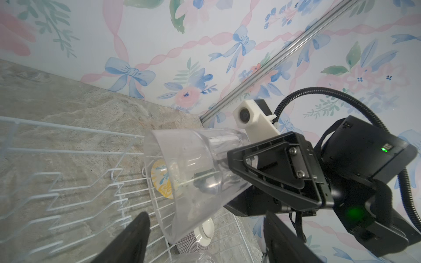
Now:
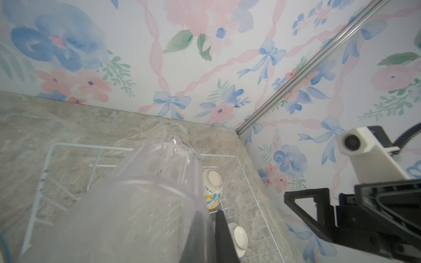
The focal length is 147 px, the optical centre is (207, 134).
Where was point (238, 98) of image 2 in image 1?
[206, 84]
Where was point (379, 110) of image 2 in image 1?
[318, 110]
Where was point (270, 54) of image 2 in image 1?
[242, 43]
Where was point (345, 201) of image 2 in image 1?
moved
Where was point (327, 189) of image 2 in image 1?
moved
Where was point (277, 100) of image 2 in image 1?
[241, 92]
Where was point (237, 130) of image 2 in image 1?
[200, 118]
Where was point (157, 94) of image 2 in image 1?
[112, 60]
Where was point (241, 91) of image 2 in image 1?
[210, 76]
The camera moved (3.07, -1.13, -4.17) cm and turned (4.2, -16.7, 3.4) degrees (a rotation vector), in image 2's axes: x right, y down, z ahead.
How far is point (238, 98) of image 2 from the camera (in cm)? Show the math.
Same point in image 1: (206, 84)
Lens distortion: small
With the camera's turn undone = (206, 84) rotated by (-4.2, 16.7, -3.4) degrees = (247, 93)
Disparity in x = 247 - 238 = 9 px, too small to triangulate
Depth ~ 69.3 cm
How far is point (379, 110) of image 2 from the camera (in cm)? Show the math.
Same point in image 1: (318, 110)
Lens distortion: small
With the camera's turn undone = (318, 110) rotated by (-4.2, 16.7, -3.4) degrees = (403, 105)
Disparity in x = 403 - 379 = 24 px
Pixels from centre = 403 - 207 = 196 px
Depth = (focal length * move right - pixels from centre * move ahead) / disparity = (147 * 3.07 - 196 * (-4.17)) / 24 = (451.29 - (-817.32)) / 24 = 1268.61 / 24 = 52.9 cm
